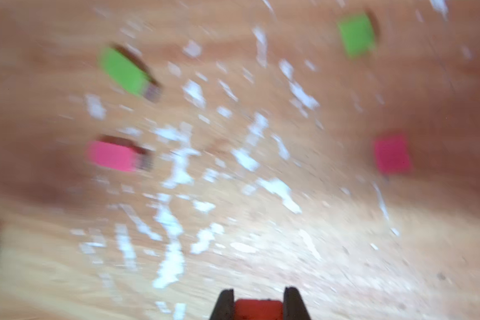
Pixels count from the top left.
What's the camera depth reading for the green cap at (356, 28)? [centimeters]

16.3

will need to grip the green cap at (356, 28), how wide is it
[centimeters]

1.8

